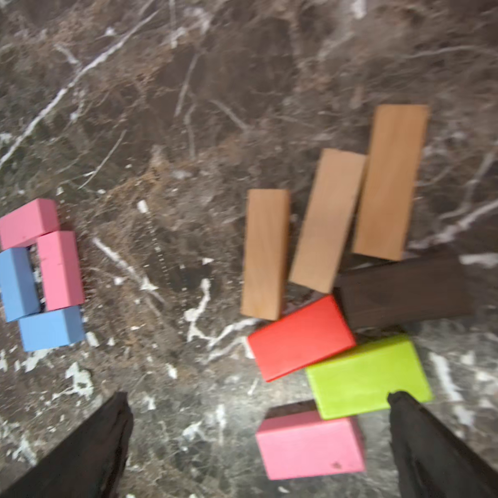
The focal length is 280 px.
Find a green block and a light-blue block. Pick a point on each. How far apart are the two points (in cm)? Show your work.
Green block: pixel (354, 381), depth ≈ 15.7 cm
Light-blue block: pixel (10, 262), depth ≈ 25.6 cm
Gap in the image plane ≈ 28.7 cm
Depth gap = 25.6 - 15.7 = 9.9 cm
Total distance = sqrt(gap in the image plane^2 + depth gap^2) = sqrt(28.7^2 + 9.9^2) = 30.4 cm
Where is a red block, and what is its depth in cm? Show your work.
Pixel: (309, 336)
Opposite edges: (255, 358), (343, 319)
Apparent size = sqrt((343 - 255)^2 + (358 - 319)^2) = 96 px
True size ≈ 5.9 cm
Depth = focal length * true size / apparent size = 280 * 5.9 / 96 = 17.2 cm
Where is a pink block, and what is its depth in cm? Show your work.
Pixel: (307, 447)
Opposite edges: (259, 448), (361, 439)
Apparent size = sqrt((361 - 259)^2 + (448 - 439)^2) = 102 px
True size ≈ 6.3 cm
Depth = focal length * true size / apparent size = 280 * 6.3 / 102 = 17.3 cm
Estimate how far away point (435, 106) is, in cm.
15.1
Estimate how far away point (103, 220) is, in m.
0.24
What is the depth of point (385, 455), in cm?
16.8
